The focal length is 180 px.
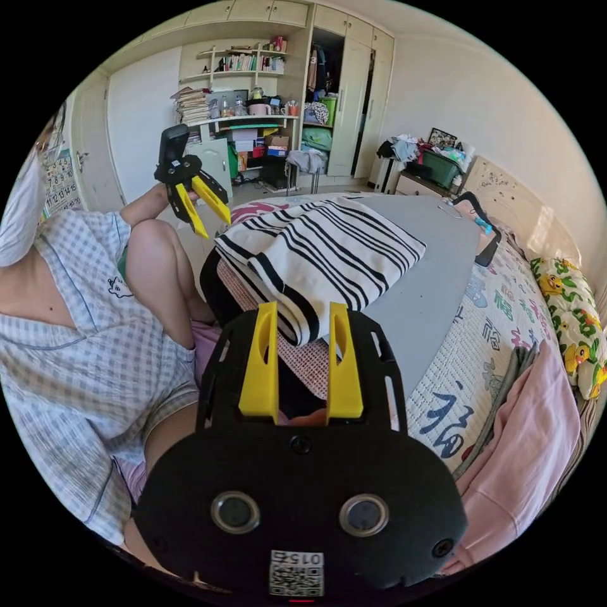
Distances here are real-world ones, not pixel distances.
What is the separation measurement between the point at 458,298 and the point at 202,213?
2.171 m

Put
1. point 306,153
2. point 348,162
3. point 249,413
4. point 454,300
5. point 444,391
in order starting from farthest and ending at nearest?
1. point 348,162
2. point 306,153
3. point 454,300
4. point 444,391
5. point 249,413

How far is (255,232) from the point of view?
1.117 ft

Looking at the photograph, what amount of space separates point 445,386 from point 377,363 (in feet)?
0.799

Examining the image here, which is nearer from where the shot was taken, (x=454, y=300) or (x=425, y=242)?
(x=454, y=300)

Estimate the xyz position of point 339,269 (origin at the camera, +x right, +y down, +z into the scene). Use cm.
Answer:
(6.0, -5.8, 27.5)

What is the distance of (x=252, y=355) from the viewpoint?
0.261ft

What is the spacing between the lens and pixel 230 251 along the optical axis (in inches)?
12.13

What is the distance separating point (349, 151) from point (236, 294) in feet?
9.285

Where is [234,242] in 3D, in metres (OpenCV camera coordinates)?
(-0.132, -0.126, 0.324)

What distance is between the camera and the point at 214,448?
0.134 ft

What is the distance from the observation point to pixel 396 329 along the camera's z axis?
0.256 m

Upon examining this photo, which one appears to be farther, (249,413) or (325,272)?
(325,272)

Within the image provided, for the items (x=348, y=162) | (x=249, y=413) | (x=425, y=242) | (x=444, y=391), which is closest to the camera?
(x=249, y=413)

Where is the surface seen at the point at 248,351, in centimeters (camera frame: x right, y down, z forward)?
(-2.5, 2.1, 8.1)

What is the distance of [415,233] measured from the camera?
0.471 metres

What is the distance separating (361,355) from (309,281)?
181mm

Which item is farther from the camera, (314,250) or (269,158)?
(269,158)

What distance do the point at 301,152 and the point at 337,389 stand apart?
1947 millimetres

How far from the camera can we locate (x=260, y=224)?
0.363 meters

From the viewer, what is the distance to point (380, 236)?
356mm

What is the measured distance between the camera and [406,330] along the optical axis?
25.6 cm

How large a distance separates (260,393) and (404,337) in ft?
0.839
